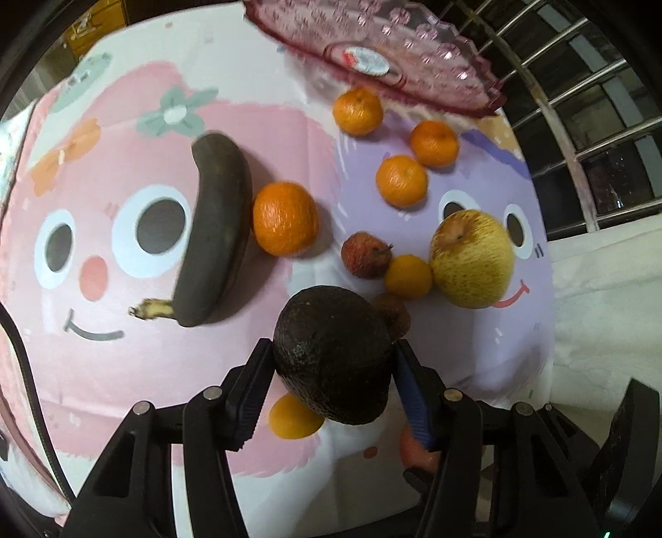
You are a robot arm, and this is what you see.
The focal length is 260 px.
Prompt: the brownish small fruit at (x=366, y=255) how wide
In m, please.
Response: Approximately 0.032 m.

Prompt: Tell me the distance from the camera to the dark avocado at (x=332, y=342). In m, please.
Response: It's about 0.097 m away.

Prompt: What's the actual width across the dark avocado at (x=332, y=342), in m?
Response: Maybe 0.053 m.

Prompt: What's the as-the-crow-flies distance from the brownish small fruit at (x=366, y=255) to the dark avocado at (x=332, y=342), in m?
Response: I'd say 0.074 m.

